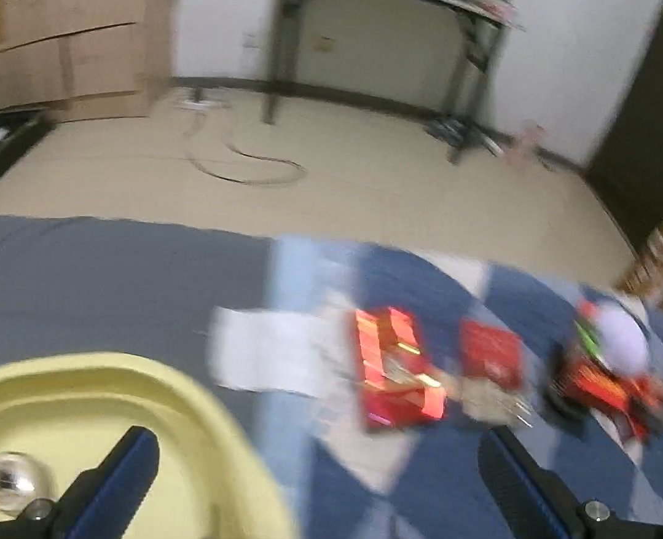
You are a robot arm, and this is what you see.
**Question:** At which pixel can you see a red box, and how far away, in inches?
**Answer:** column 395, row 372, 11 inches

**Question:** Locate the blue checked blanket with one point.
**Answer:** column 352, row 495

